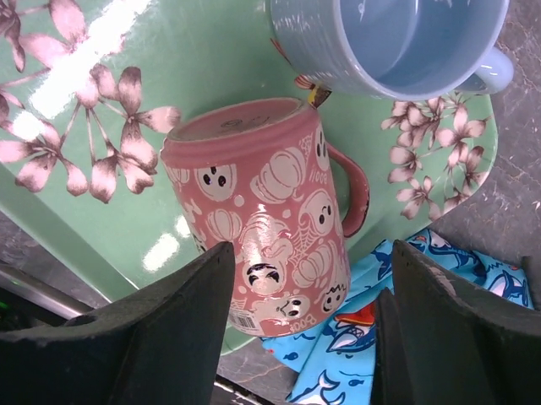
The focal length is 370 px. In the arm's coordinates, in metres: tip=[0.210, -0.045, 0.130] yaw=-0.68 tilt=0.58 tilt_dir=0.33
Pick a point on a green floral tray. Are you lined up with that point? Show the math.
Green floral tray: pixel (205, 51)
Going straight down, the gripper lands at: (289, 218)
Gap right in the image ≈ -0.025 m
Gap up in the image ≈ 0.076 m
Image right, in the arm's axes = (cos(yaw), sin(yaw)) = (cos(-0.68), sin(-0.68)) = (0.778, -0.629)
Image up, in the arm's axes = (-sin(yaw), cos(yaw)) = (0.629, 0.778)
Move = gap right × image right + gap up × image up = -0.025 × (0.778, -0.629) + 0.076 × (0.629, 0.778) = (0.028, 0.075) m
Target = tip + move = (0.210, -0.045) + (0.028, 0.075) = (0.238, 0.030) m
Distance to move = √(0.028² + 0.075²) = 0.080 m
Lined up (within 0.02 m)? 0.080 ≥ 0.02, so no
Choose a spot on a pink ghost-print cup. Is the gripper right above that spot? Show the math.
Pink ghost-print cup: pixel (265, 211)
Going straight down, the gripper lands at: (289, 218)
Gap right in the image ≈ -0.011 m
Gap up in the image ≈ 0.006 m
Image right, in the arm's axes = (cos(yaw), sin(yaw)) = (cos(-0.68), sin(-0.68)) = (0.778, -0.629)
Image up, in the arm's axes = (-sin(yaw), cos(yaw)) = (0.629, 0.778)
Move = gap right × image right + gap up × image up = -0.011 × (0.778, -0.629) + 0.006 × (0.629, 0.778) = (-0.005, 0.012) m
Target = tip + move = (0.210, -0.045) + (-0.005, 0.012) = (0.205, -0.033) m
Distance to move = √((-0.005)² + 0.012²) = 0.013 m
Lined up (within 0.02 m)? 0.013 < 0.02, so yes
